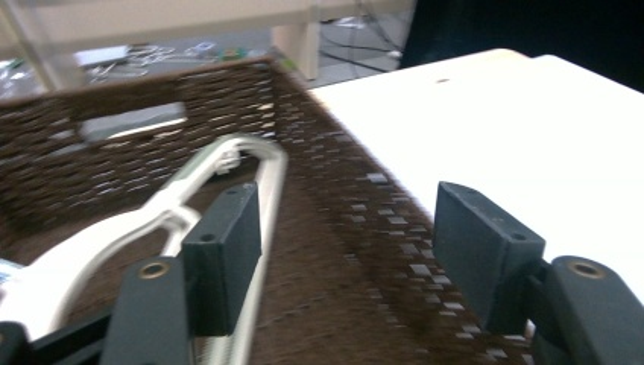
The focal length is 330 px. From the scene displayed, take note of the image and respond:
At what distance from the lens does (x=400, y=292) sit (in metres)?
0.232

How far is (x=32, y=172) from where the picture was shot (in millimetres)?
272

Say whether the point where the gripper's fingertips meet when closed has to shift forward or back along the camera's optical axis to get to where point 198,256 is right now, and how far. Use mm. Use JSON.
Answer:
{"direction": "back", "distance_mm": 42}

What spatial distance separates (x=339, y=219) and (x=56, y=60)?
5.672 feet

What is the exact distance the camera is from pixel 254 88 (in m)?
0.320

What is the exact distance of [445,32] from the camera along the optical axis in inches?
54.68

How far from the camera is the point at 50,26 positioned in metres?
1.203

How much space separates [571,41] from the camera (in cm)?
99.1

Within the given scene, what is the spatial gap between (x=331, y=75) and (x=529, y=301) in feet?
6.172

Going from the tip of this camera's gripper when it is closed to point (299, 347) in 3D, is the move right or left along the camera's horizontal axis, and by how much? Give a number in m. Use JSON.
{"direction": "left", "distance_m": 0.026}

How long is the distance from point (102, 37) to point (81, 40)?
2.91 inches

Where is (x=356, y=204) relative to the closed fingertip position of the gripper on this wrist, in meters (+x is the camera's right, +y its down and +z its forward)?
(0.015, 0.009, 0.132)

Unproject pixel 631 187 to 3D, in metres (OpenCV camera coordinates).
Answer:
(0.360, 0.006, 0.381)

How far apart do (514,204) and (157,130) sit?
0.370 meters

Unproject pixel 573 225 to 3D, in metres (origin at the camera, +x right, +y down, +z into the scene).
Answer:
(0.259, 0.045, 0.337)

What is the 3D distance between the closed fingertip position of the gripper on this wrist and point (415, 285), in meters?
0.124

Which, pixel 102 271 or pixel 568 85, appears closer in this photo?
pixel 102 271

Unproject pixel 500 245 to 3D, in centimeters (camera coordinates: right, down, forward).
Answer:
(3.9, 1.4, 7.2)

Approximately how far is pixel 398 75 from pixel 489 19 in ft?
3.054

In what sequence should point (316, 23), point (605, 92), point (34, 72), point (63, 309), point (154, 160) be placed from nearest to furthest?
point (63, 309) → point (154, 160) → point (605, 92) → point (34, 72) → point (316, 23)

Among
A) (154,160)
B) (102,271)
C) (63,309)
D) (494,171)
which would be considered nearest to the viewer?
(63,309)

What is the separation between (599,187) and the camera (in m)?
0.379

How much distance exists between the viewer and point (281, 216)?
318mm

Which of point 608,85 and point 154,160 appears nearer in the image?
point 154,160

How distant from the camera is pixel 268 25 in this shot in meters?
1.535

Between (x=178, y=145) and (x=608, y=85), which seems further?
(x=608, y=85)

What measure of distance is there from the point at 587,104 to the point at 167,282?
25.72 inches
